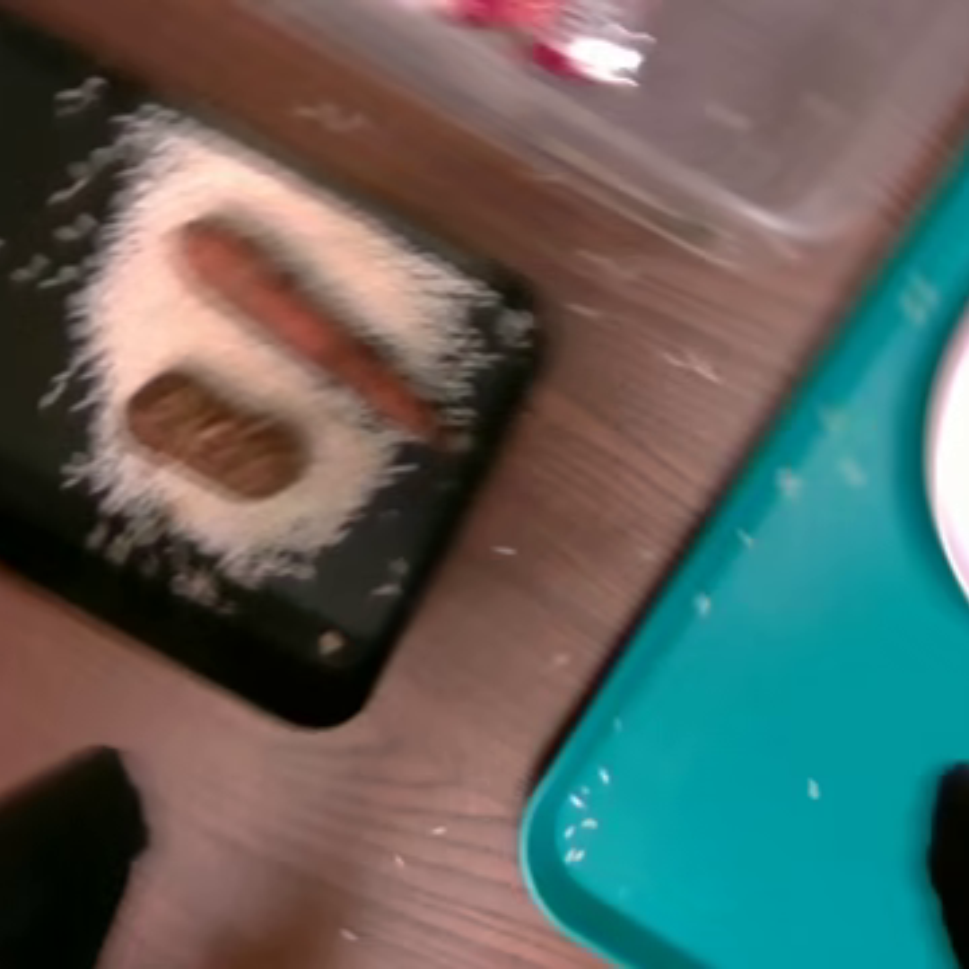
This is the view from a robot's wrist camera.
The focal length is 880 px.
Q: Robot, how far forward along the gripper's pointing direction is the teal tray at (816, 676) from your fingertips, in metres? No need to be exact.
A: About 0.21 m.
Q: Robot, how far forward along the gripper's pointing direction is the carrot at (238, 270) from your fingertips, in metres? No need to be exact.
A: About 0.24 m.
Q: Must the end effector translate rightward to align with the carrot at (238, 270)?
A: no
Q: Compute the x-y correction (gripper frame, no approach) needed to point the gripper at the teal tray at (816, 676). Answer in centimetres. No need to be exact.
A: Shift 11 cm right and 15 cm down.
